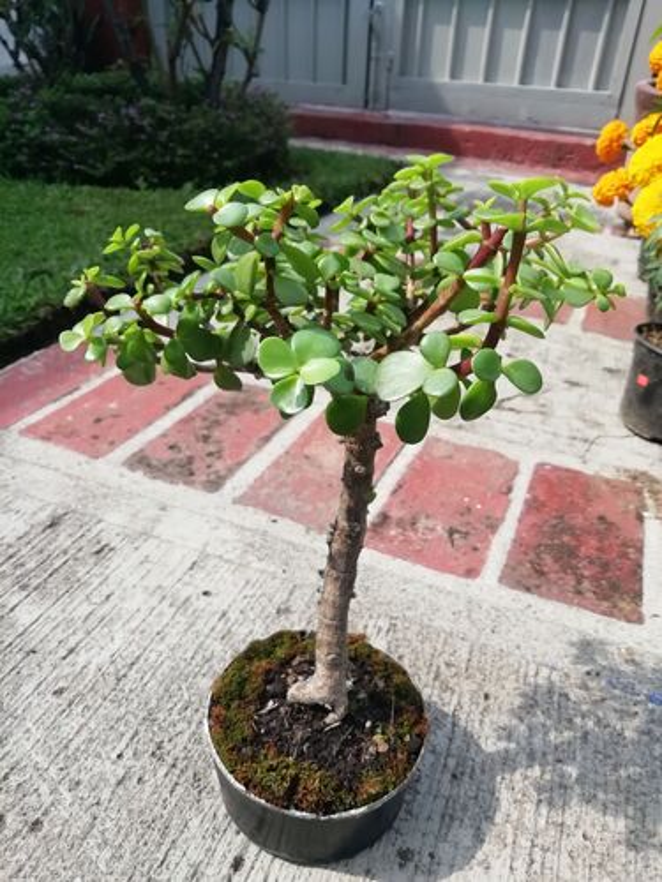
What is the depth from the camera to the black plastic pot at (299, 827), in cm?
39.7
